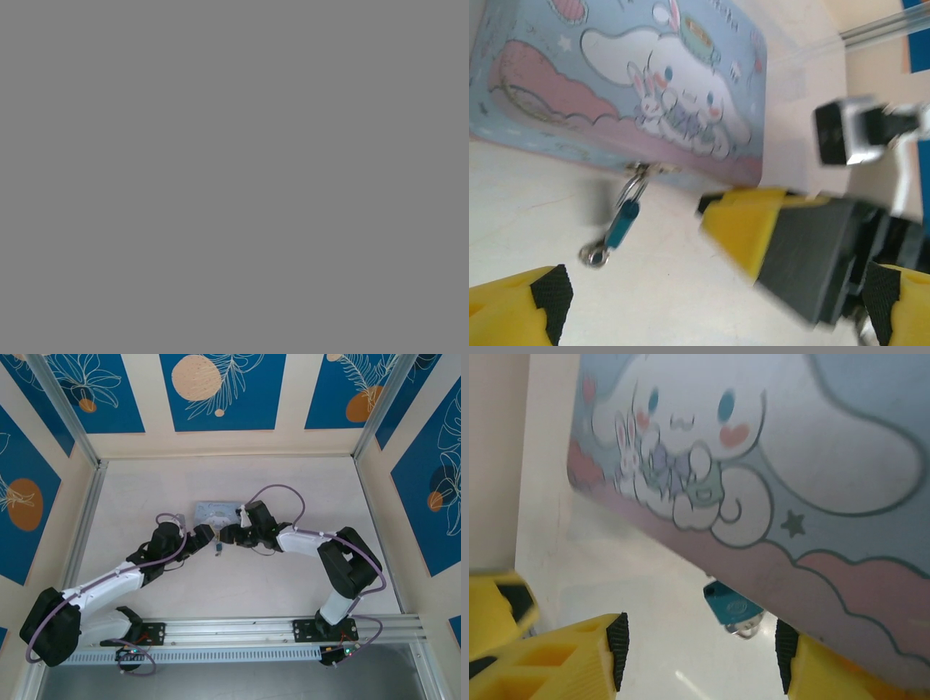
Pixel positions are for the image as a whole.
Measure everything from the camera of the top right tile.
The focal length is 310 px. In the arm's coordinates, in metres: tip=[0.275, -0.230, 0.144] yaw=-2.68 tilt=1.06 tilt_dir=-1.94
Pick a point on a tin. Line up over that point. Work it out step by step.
Tin: pixel (615, 66)
Where the gripper would land: (532, 256)
Offset right in the image: about -0.002 m
Offset up in the image: about 0.089 m
Image right, in the arm's axes = (cos(yaw), sin(yaw)) = (cos(-2.68), sin(-2.68)) = (-0.895, -0.445)
Image up, in the arm's axes = (-sin(yaw), cos(yaw)) = (0.445, -0.895)
Move = offset right * image right + offset up * image up = -0.002 * (-0.895, -0.445) + 0.089 * (0.445, -0.895) = (0.041, -0.079) m
New position = tip + move = (0.275, -0.230) + (0.041, -0.079) = (0.316, -0.309) m
Distance to move = sqrt(0.041^2 + (-0.079)^2) = 0.089 m
Lined up to begin with (within 0.02 m)? 0.089 >= 0.02, so no
